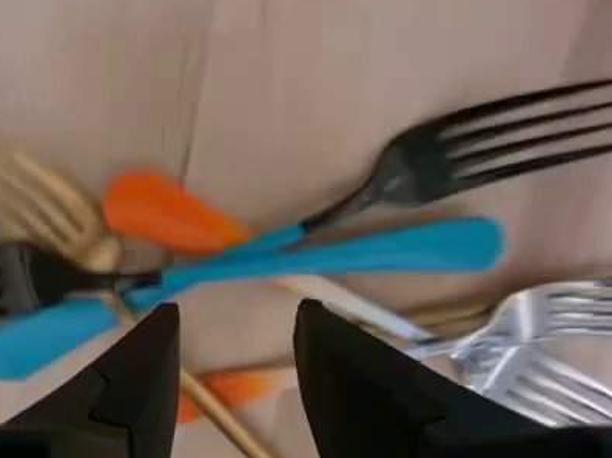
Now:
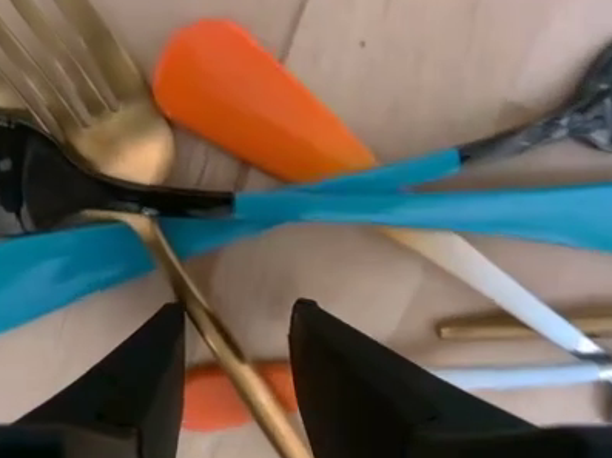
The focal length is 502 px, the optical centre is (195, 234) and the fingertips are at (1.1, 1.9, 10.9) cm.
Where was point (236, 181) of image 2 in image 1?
[165, 261]
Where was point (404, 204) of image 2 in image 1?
[281, 260]
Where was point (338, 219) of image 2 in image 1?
[237, 276]
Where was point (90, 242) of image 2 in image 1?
[79, 310]
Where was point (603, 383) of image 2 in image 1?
[443, 358]
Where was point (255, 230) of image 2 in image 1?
[182, 290]
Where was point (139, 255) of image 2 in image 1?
[109, 314]
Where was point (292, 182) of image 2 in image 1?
[202, 257]
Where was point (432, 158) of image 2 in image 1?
[293, 226]
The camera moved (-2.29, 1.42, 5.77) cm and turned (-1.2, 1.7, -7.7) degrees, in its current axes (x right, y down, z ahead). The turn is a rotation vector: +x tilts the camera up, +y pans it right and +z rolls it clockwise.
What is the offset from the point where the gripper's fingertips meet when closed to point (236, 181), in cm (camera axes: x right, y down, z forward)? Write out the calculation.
In image 1: (165, 261)
Lens distortion: small
Corrected for the turn = (165, 261) rotated by (1.2, -1.7, 7.7) degrees = (147, 245)
Parallax in x = 147 - 236 = -89 px
Pixels from centre = 147 - 195 = -48 px
Depth = (focal length * move right - pixels from centre * move ahead) / parallax = (502 * (-2.29) - (-48) * 5.77) / (-89) = (-1149.58 - (-276.96)) / (-89) = -872.62 / (-89) = 9.8 cm
Right of the camera = (x - centre x) * depth / focal length = (236 - 195) * 9.8 / 502 = 0.8 cm
Down from the camera = (y - centre y) * depth / focal length = (181 - 234) * 9.8 / 502 = -1.0 cm
Offset = (right, down, depth) - fingertips = (0.8, -1.0, 9.8) - (1.1, 1.9, 10.9) = (-0.3, -2.9, -1.1) cm
Would the fingertips close on that exact spot? no
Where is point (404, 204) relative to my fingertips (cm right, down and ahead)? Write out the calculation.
In image 1: (281, 260)
Lens distortion: small
Corrected for the turn = (281, 260) rotated by (1.2, -1.7, 7.7) degrees = (262, 260)
Parallax in x = 262 - 404 = -142 px
Pixels from centre = 262 - 195 = 67 px
Depth = (focal length * move right - pixels from centre * move ahead) / parallax = (502 * (-2.29) - 67 * 5.77) / (-142) = (-1149.58 - 386.59) / (-142) = -1536.17 / (-142) = 10.8 cm
Right of the camera = (x - centre x) * depth / focal length = (404 - 195) * 10.8 / 502 = 4.5 cm
Down from the camera = (y - centre y) * depth / focal length = (204 - 234) * 10.8 / 502 = -0.6 cm
Offset = (right, down, depth) - fingertips = (4.5, -0.6, 10.8) - (1.1, 1.9, 10.9) = (3.4, -2.5, -0.1) cm
Would the fingertips close on that exact spot? no
